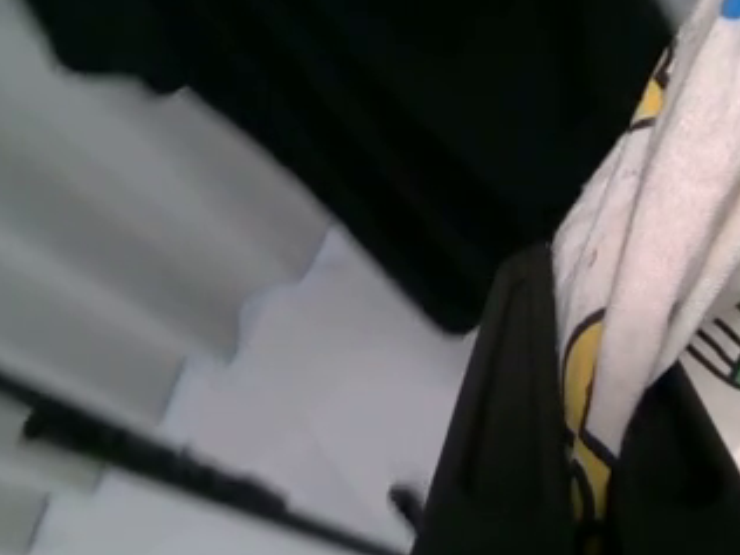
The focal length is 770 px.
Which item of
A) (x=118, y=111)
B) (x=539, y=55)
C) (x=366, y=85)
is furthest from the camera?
(x=118, y=111)

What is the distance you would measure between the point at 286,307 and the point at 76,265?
0.398 m

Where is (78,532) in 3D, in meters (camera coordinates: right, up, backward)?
(-0.544, -0.488, -1.545)

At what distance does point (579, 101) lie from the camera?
471 millimetres

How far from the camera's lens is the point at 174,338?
4.930 ft

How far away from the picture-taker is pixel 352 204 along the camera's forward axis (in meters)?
0.704

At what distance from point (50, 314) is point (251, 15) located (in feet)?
3.329

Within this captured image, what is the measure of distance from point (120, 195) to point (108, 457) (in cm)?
82.0

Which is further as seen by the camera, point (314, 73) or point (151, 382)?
point (151, 382)

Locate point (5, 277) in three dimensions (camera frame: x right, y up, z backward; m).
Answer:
(-0.571, -0.001, -1.325)

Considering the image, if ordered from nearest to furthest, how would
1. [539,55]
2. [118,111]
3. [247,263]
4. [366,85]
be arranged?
[539,55] < [366,85] < [118,111] < [247,263]

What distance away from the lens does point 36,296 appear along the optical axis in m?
1.370

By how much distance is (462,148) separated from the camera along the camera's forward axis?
56.4cm

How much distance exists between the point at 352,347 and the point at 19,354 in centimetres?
55.4

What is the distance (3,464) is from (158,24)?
45.50 inches

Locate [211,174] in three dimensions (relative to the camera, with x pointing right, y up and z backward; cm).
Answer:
(-26.6, 17.9, -139.5)

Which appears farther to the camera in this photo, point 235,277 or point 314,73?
point 235,277

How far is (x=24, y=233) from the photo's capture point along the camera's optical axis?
128.6cm

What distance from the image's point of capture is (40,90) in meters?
1.187

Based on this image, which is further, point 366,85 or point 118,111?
point 118,111

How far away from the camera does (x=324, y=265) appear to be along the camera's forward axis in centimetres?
158.5

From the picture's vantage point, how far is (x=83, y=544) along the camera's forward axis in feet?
5.009

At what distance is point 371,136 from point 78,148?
83.1 cm
